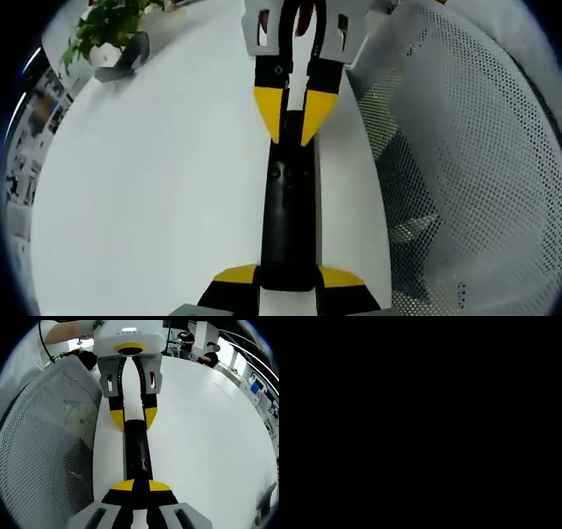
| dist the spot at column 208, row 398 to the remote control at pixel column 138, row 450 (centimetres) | 30 |
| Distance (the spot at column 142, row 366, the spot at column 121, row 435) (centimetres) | 12 |
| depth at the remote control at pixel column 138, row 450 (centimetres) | 14 |
